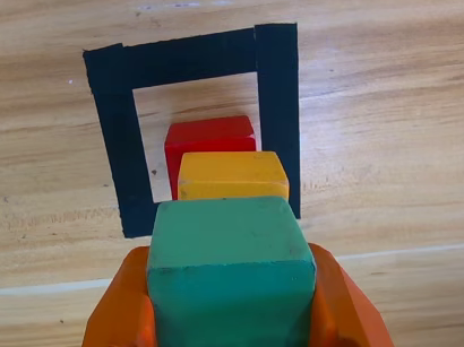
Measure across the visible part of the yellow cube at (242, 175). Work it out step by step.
Real span ≈ 3.8 cm
Endpoints: (179, 175), (285, 175)
Span in the image = 285 − 179 = 106 px
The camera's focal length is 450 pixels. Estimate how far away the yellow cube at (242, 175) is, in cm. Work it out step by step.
Depth = focal length × real span ÷ span in the image = 450 × 3.8 ÷ 106 = 16.1 cm
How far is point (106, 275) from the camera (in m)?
0.274
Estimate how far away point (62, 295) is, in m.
0.281
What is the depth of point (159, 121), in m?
0.229
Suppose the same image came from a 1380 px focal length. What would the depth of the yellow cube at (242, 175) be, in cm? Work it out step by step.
Depth = focal length × real span ÷ span in the image = 1380 × 3.8 ÷ 106 = 49.5 cm
